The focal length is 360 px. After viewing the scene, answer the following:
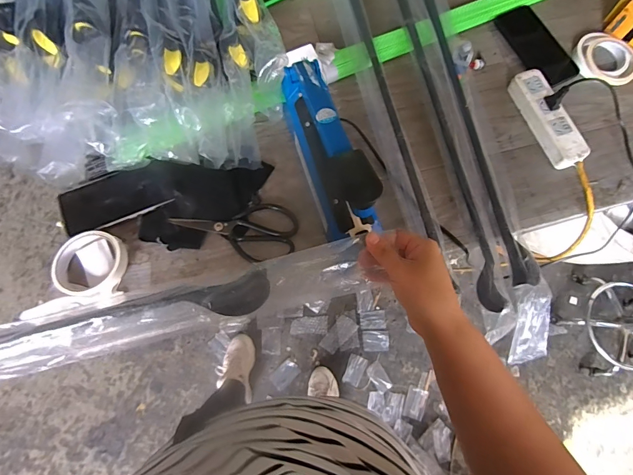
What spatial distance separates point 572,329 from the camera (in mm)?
1114

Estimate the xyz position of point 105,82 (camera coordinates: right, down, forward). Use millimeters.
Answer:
(-274, -204, 504)

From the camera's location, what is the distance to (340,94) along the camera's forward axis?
0.577 meters

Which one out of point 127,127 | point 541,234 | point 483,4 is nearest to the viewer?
point 127,127

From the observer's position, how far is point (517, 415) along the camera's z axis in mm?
281

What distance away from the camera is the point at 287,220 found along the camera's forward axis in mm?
529

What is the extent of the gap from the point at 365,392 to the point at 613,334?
814 millimetres

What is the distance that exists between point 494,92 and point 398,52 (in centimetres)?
17.5

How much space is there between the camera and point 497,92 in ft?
1.878

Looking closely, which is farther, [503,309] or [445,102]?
[445,102]

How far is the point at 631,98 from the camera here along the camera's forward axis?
0.552m

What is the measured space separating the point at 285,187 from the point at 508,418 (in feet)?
1.320

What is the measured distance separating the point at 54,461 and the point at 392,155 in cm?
134.2

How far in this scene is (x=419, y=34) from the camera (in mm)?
579

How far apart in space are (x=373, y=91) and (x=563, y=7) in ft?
1.355

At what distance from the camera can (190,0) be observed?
0.544 metres

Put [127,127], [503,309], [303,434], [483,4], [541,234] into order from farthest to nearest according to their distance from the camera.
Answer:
[541,234] → [483,4] → [127,127] → [503,309] → [303,434]

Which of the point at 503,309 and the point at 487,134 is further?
the point at 487,134

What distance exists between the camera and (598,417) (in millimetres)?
1023

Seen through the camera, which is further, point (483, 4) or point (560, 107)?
point (483, 4)

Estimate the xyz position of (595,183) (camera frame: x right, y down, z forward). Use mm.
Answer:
(447, -86, 522)

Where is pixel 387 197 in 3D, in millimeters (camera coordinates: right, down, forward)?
(109, -59, 528)

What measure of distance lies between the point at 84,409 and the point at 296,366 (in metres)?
0.659
